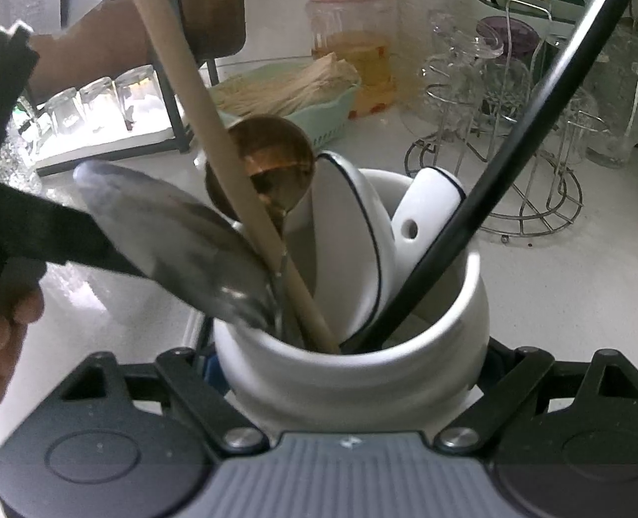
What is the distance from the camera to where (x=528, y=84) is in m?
0.254

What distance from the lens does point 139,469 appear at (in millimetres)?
45

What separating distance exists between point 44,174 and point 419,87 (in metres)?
0.508

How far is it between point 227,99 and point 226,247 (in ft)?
1.045

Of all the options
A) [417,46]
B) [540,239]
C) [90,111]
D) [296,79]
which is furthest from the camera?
[90,111]

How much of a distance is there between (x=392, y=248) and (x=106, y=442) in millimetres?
76

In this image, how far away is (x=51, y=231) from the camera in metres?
0.110

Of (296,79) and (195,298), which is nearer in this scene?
(195,298)

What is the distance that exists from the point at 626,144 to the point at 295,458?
38.5 centimetres

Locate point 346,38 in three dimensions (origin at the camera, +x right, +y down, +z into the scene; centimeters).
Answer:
(2.6, -24.0, 34.8)

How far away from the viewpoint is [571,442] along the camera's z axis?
0.146 ft

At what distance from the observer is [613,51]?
213 mm

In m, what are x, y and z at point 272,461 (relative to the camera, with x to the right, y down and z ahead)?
(-0.008, 0.032, 0.051)

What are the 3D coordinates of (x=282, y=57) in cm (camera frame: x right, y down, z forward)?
(-5.5, -27.5, 44.7)

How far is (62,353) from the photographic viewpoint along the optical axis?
217 millimetres

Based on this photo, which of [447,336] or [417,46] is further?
[417,46]

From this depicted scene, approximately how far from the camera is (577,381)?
73 millimetres

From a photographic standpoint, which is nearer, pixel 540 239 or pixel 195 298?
pixel 195 298

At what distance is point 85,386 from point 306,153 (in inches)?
3.14

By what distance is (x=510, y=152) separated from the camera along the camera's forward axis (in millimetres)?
67

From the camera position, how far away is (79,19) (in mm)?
277

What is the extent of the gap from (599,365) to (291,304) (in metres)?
0.076

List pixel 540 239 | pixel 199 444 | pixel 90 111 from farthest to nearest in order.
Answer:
1. pixel 90 111
2. pixel 540 239
3. pixel 199 444
